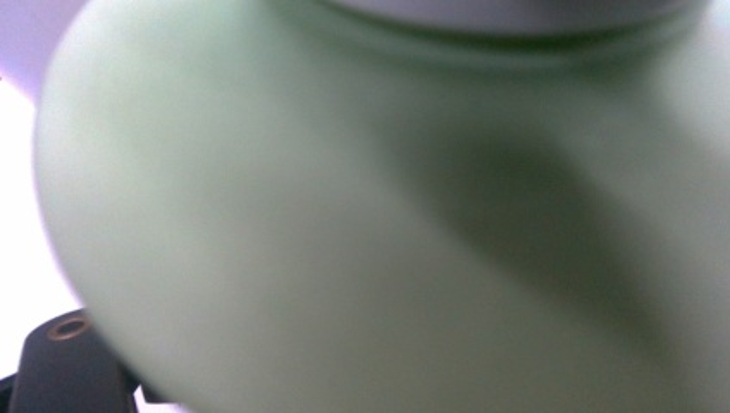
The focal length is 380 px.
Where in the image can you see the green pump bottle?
(362, 224)

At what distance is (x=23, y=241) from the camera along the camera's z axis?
224 mm
